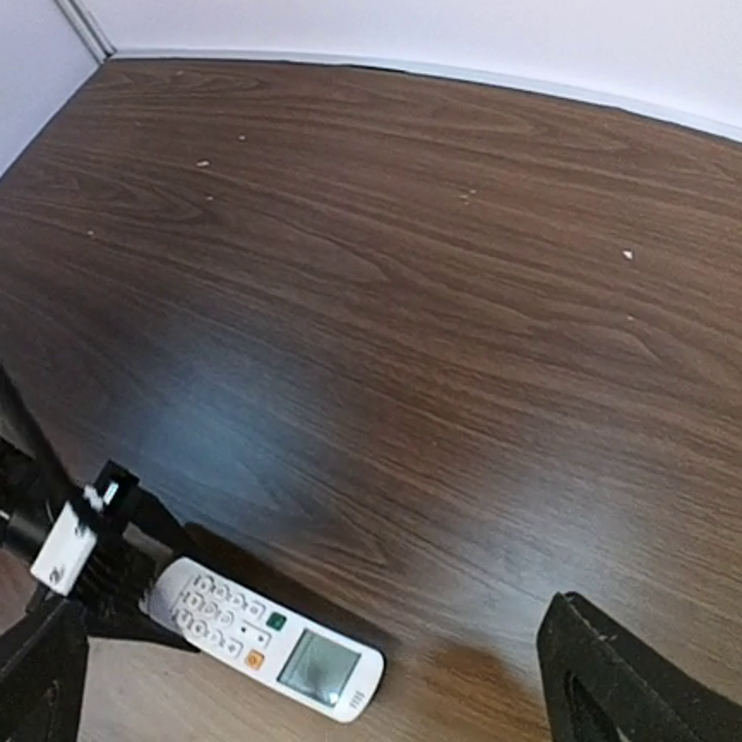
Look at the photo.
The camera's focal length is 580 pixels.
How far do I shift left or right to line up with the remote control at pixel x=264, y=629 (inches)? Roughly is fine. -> I'd say 1 inch to the left.
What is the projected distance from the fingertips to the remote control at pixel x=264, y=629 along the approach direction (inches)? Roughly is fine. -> Around 6 inches forward.
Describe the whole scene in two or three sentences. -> A white remote control with a small grey screen lies on a dark brown wood-grain surface, near black gripper parts. Pale panels border the far side of the surface, and a few tiny light specks are scattered across it. Soft light reflects off the surface in places.
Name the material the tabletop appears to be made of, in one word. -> Wood
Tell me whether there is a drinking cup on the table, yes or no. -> No, there is no cup.
